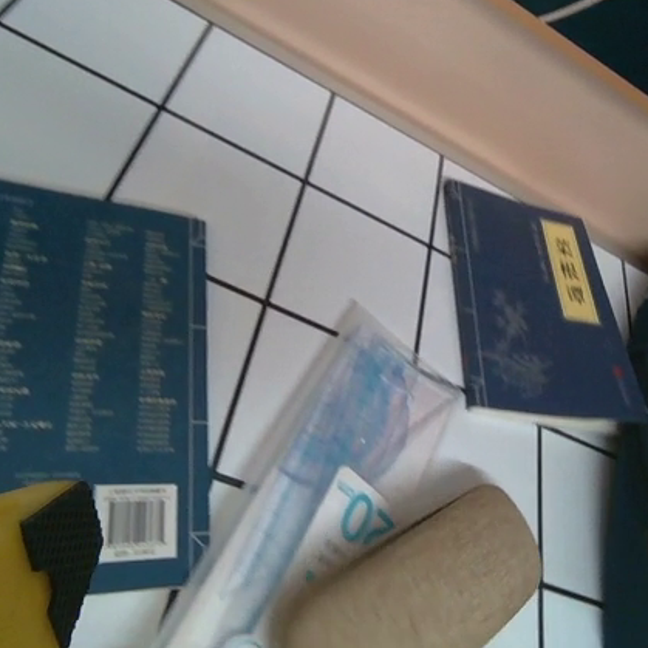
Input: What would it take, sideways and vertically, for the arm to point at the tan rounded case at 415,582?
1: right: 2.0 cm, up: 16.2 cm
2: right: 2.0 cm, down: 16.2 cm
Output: 2
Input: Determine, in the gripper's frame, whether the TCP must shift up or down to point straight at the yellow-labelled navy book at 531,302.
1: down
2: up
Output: 1
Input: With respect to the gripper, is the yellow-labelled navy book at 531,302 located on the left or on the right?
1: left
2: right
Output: 2
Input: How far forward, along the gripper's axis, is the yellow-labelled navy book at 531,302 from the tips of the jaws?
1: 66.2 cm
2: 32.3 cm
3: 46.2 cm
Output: 2
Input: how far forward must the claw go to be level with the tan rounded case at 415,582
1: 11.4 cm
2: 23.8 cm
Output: 1
